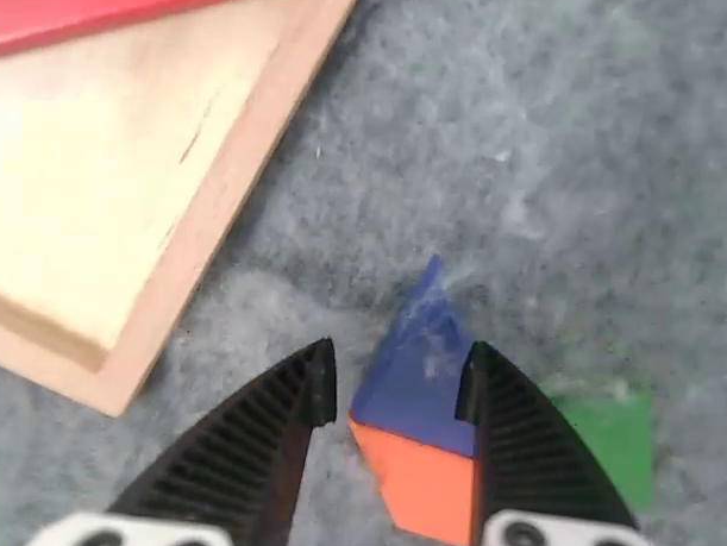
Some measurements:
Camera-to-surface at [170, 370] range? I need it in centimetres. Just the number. 14.2
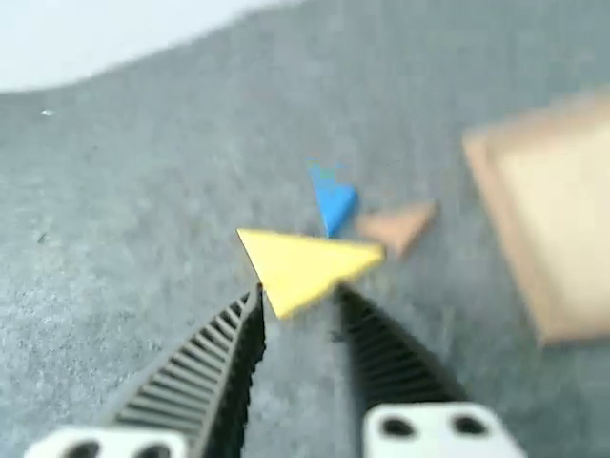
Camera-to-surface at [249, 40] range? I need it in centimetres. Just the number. 36.6
